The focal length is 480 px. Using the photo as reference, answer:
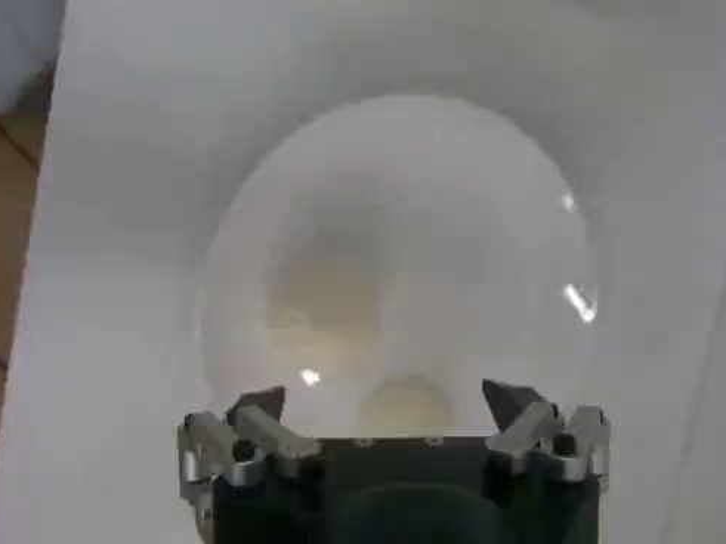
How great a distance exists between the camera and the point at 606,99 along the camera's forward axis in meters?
0.40

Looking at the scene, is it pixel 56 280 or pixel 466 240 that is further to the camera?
pixel 466 240

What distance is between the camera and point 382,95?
35.0 centimetres

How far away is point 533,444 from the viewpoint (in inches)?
5.25

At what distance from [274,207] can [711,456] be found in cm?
46.8

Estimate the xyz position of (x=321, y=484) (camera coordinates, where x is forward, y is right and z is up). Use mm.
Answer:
(120, -10, -53)

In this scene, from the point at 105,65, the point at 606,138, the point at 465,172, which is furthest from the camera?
the point at 606,138

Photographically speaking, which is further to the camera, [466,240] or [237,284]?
[466,240]

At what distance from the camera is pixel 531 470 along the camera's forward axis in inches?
5.07

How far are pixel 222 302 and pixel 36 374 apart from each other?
12.5cm

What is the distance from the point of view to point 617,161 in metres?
0.41

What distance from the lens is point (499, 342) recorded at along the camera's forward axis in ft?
1.29

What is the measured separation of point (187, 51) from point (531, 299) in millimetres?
311

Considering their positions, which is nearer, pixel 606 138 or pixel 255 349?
pixel 255 349

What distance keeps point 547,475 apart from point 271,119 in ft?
0.92

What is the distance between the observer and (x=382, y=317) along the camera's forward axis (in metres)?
0.36

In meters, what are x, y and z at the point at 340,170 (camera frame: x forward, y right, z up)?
(0.333, -0.015, 0.069)

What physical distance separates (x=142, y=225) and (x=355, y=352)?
171mm

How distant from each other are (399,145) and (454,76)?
7.7 cm

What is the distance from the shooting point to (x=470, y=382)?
0.39m

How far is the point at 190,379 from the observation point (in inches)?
13.01

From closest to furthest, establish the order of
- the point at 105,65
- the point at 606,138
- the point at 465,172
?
1. the point at 105,65
2. the point at 465,172
3. the point at 606,138

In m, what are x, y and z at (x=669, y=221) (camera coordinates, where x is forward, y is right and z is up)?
(0.435, 0.278, 0.046)
